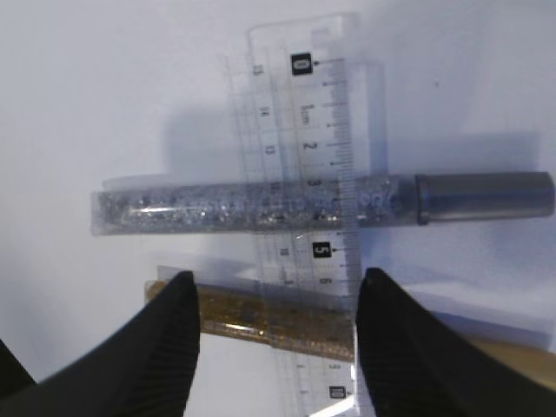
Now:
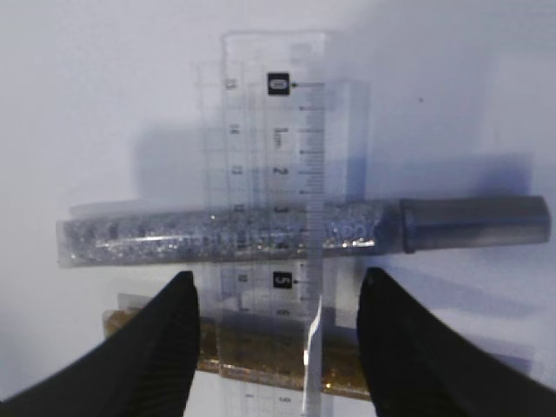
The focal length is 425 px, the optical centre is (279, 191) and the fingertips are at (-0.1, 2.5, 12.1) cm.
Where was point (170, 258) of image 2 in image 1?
[199, 226]
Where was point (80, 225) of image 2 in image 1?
[113, 195]
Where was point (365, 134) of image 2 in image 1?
[384, 113]
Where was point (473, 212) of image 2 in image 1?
[483, 186]
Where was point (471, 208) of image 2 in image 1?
[481, 182]
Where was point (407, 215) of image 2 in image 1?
[422, 188]
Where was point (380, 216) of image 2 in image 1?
[396, 187]
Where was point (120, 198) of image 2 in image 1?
[152, 172]
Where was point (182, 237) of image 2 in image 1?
[210, 205]
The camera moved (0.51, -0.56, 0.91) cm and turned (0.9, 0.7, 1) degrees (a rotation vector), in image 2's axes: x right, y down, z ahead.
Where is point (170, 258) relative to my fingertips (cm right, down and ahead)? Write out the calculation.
Match in image 1: (199, 226)
Lens distortion: small
With the camera's turn undone = (199, 226) rotated by (-0.9, -0.7, -1) degrees = (194, 234)
Parallax in x = 194 - 170 = 24 px
Pixels from centre = 194 - 279 = -85 px
Depth = (focal length * move right - pixels from centre * move ahead) / parallax = (425 * 0.51 - (-85) * 0.91) / 24 = (216.75 - (-77.35)) / 24 = 294.1 / 24 = 12.3 cm
Right of the camera = (x - centre x) * depth / focal length = (170 - 279) * 12.3 / 425 = -3.2 cm
Down from the camera = (y - centre y) * depth / focal length = (258 - 191) * 12.3 / 425 = 1.9 cm
From the fingertips = (right, down, depth) - fingertips = (-3.2, 1.9, 12.3) - (-0.1, 2.5, 12.1) = (-3.1, -0.6, 0.2) cm
Between the fingers? maybe
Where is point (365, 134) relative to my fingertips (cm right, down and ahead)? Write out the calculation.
Match in image 1: (384, 113)
Lens distortion: small, but the shift is too small to rely on once the turn is undone
Depth by eye: about 11.0 cm
Right of the camera = (x - centre x) * depth / focal length = (365 - 279) * 11.0 / 425 = 2.2 cm
Down from the camera = (y - centre y) * depth / focal length = (134 - 191) * 11.0 / 425 = -1.5 cm
From the fingertips = (right, down, depth) - fingertips = (2.2, -1.5, 11.0) - (-0.1, 2.5, 12.1) = (2.3, -4.0, -1.1) cm
Between the fingers? no
